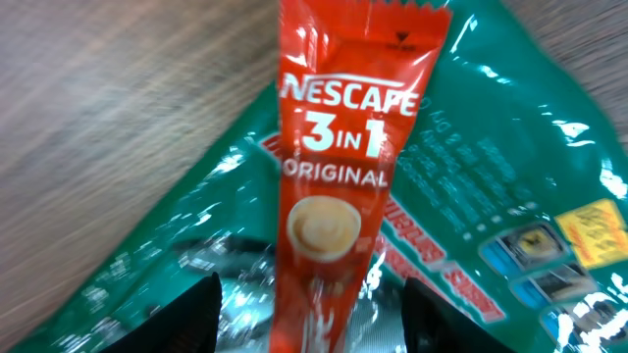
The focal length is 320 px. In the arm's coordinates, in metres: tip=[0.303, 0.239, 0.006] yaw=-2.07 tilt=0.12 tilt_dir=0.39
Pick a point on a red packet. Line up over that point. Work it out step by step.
Red packet: at (360, 45)
Where the gripper would land: (310, 292)
Error right in the image ≈ 0.011 m
Error up in the image ≈ 0.068 m
Image right, in the arm's axes = (cos(yaw), sin(yaw)) = (cos(-2.07), sin(-2.07)) = (-0.479, -0.878)
Image up, in the arm's axes = (-sin(yaw), cos(yaw)) = (0.878, -0.479)
Move = error right × image right + error up × image up = 0.011 × (-0.479, -0.878) + 0.068 × (0.878, -0.479) = (0.054, -0.042) m
Goal = tip + move = (0.303, 0.239) + (0.054, -0.042) = (0.357, 0.197) m
Distance to move = √(0.054² + (-0.042)²) = 0.068 m
Lined up before moving (within 0.02 m)? 0.068 ≥ 0.02, so no
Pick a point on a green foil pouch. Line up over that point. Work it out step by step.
Green foil pouch: at (504, 226)
Where the gripper would land: (310, 292)
Error right in the image ≈ 0.054 m
Error up in the image ≈ 0.022 m
Image right, in the arm's axes = (cos(yaw), sin(yaw)) = (cos(-2.07), sin(-2.07)) = (-0.479, -0.878)
Image up, in the arm's axes = (-sin(yaw), cos(yaw)) = (0.878, -0.479)
Move = error right × image right + error up × image up = 0.054 × (-0.479, -0.878) + 0.022 × (0.878, -0.479) = (-0.007, -0.058) m
Goal = tip + move = (0.303, 0.239) + (-0.007, -0.058) = (0.296, 0.181) m
Distance to move = √((-0.007)² + (-0.058)²) = 0.058 m
Lined up before moving (within 0.02 m)? 0.058 ≥ 0.02, so no
